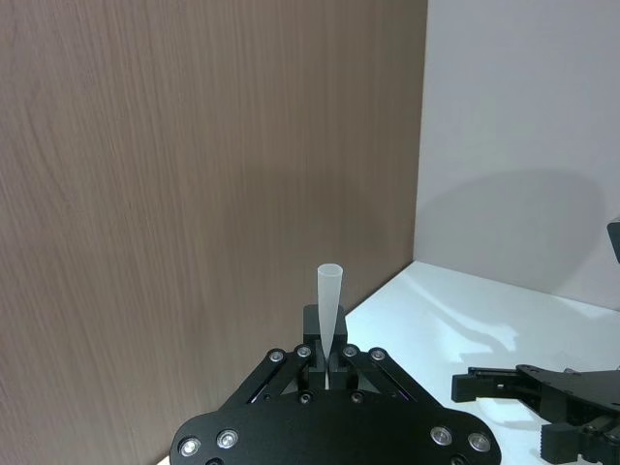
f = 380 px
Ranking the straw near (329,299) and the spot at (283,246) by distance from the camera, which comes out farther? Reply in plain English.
Between the straw near (329,299) and the spot at (283,246), the greater distance from the camera belongs to the spot at (283,246).
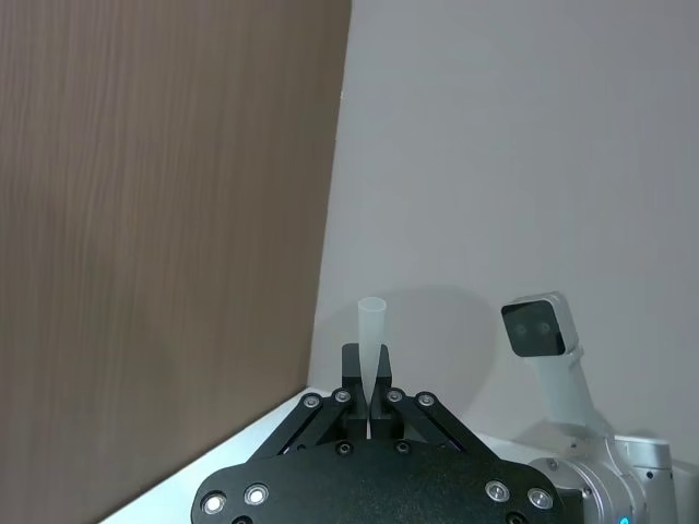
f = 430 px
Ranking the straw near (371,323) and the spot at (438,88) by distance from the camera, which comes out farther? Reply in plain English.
Between the straw near (371,323) and the spot at (438,88), the greater distance from the camera belongs to the spot at (438,88).
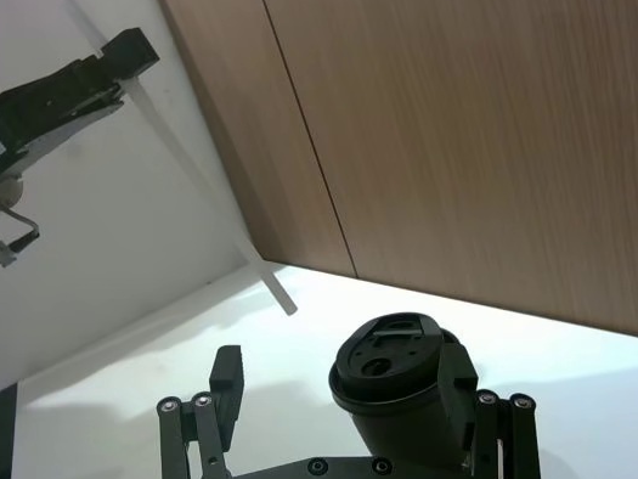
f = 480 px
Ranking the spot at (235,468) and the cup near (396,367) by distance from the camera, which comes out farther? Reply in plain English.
Between the spot at (235,468) and the cup near (396,367), the greater distance from the camera belongs to the spot at (235,468).
